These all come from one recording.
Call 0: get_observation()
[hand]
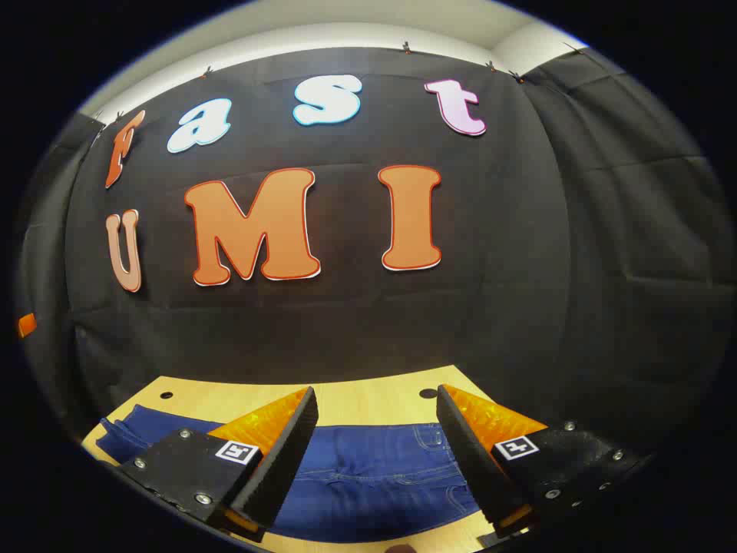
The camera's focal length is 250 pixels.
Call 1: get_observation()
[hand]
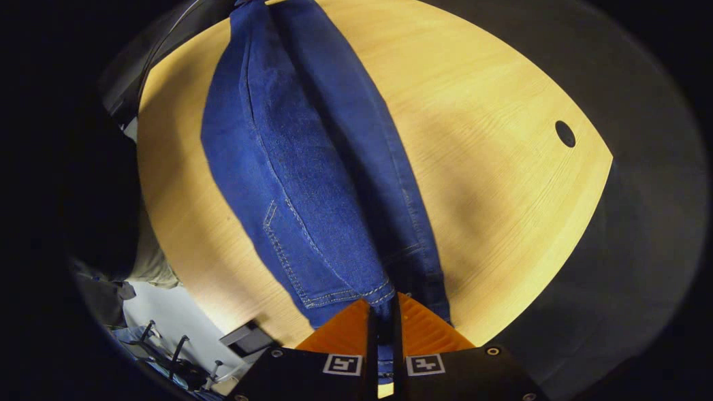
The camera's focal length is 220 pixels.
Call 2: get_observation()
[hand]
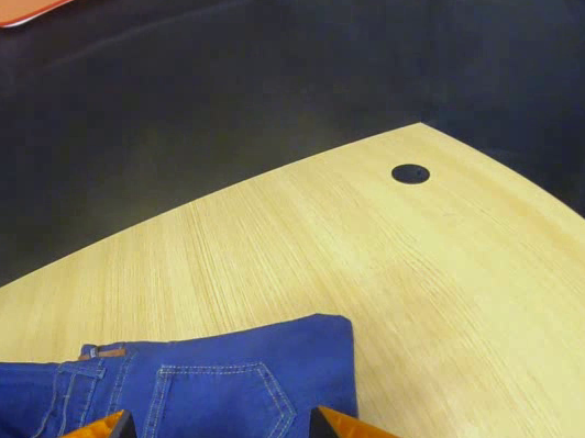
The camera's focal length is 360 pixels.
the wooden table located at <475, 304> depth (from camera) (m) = 0.287
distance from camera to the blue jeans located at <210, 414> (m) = 0.221
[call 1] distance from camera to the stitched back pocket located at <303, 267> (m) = 0.185
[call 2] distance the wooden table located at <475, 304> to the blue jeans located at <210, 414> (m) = 0.254
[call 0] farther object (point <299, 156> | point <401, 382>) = point <401, 382>
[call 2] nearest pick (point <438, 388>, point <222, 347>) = point <438, 388>
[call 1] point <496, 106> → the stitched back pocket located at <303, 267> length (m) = 0.324
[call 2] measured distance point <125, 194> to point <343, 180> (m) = 0.315
